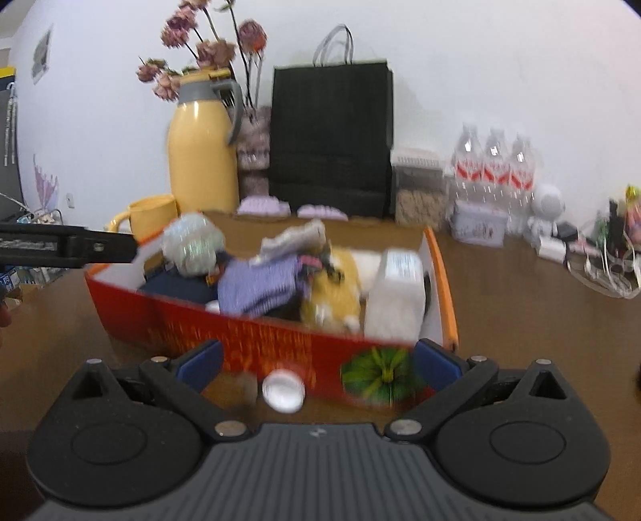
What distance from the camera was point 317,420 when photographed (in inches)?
7.64

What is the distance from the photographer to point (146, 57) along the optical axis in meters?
0.708

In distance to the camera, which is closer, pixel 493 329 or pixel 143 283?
pixel 493 329

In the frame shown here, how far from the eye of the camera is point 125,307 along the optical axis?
0.733ft

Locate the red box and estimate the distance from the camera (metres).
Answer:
(248, 337), 0.193 metres

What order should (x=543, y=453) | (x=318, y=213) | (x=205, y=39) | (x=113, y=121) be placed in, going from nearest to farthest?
(x=543, y=453)
(x=318, y=213)
(x=205, y=39)
(x=113, y=121)

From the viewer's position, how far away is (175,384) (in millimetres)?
71

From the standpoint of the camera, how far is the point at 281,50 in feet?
1.940

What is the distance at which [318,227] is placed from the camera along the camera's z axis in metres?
0.276

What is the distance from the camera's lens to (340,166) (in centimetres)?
56.8

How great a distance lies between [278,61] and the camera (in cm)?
60.6

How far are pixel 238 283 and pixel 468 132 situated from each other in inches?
21.47

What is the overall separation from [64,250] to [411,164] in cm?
49.5

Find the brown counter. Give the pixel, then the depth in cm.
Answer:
(521, 321), 29.1 cm

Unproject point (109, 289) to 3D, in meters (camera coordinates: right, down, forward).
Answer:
(-0.187, 0.019, 0.219)

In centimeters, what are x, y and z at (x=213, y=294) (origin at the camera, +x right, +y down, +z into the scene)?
(-11.4, 2.8, 30.7)

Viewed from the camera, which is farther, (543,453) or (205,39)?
(205,39)

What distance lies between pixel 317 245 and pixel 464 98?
51.9 centimetres

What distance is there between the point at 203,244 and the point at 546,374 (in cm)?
29.1

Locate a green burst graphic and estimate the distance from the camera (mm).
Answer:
(381,377), 182 mm
